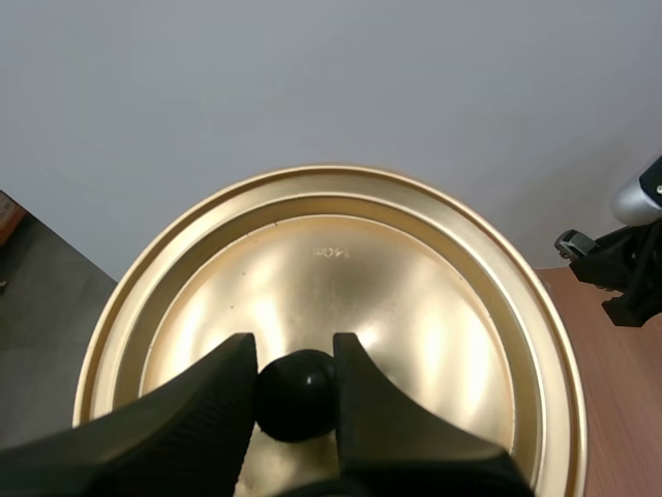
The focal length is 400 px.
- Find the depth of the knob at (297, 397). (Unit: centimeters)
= 11.3
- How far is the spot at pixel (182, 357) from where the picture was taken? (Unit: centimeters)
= 14.5
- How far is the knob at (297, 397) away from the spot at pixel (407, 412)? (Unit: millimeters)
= 50
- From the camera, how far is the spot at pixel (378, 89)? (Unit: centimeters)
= 35.7
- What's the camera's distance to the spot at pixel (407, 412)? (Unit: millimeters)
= 71
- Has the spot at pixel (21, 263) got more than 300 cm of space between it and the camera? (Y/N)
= N.
